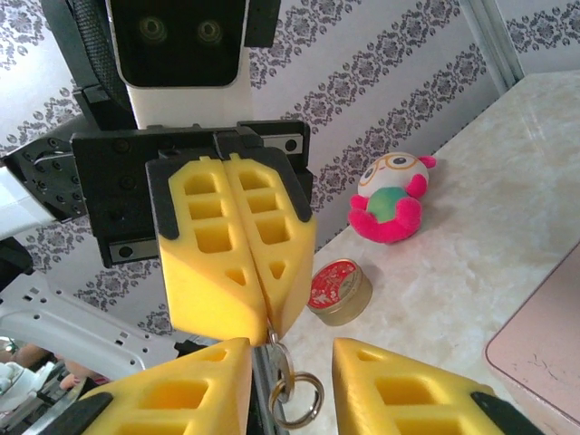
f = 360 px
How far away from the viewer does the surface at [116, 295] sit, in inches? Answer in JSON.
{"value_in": 27.7}
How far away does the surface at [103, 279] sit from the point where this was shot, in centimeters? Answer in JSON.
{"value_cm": 68.9}
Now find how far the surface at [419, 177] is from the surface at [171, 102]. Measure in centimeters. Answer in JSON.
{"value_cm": 49.7}
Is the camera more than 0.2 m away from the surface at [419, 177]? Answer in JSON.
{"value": true}
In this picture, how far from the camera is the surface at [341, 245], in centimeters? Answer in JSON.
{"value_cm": 67.4}
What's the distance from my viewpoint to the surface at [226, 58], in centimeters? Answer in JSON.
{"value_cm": 13.2}
